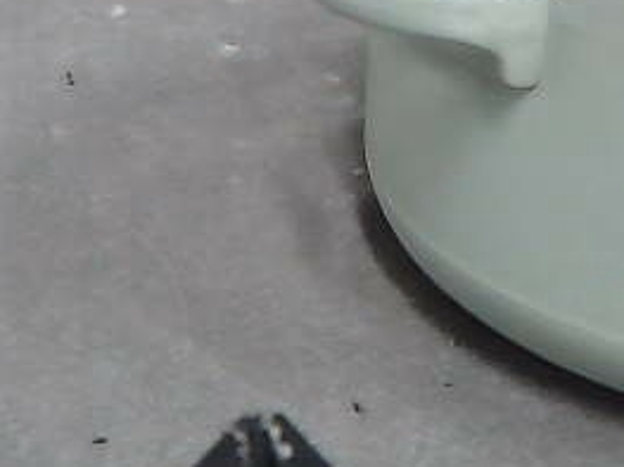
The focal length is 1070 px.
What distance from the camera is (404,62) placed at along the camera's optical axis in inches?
11.71

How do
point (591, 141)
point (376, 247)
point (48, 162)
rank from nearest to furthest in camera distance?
1. point (591, 141)
2. point (376, 247)
3. point (48, 162)

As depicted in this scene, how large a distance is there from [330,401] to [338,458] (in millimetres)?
22

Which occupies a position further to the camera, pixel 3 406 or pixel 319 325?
pixel 319 325

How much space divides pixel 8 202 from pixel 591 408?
0.230 m

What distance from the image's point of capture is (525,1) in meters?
0.243

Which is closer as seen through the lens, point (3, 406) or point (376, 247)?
point (3, 406)

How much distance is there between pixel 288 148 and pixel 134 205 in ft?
0.233

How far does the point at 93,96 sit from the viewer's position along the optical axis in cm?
48.6

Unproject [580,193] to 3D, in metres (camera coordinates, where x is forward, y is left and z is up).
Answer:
(0.258, -0.063, 0.010)

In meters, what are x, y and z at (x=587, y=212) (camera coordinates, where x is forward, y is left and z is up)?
(0.260, -0.065, 0.005)

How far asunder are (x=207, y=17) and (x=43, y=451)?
0.316 meters

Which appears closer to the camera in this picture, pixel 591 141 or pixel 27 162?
pixel 591 141

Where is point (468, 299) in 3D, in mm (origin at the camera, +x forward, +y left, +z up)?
(311, -45, -19)

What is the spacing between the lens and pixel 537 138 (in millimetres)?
259

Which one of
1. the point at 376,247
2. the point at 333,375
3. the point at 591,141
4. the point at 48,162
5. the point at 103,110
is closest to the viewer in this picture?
the point at 591,141

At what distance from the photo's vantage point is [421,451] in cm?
29.3

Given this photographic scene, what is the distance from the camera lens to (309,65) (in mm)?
505

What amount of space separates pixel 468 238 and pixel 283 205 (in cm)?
11.9

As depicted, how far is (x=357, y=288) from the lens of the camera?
14.05 inches

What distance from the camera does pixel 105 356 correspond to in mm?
331

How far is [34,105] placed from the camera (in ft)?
1.579

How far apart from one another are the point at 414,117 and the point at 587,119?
2.49 inches
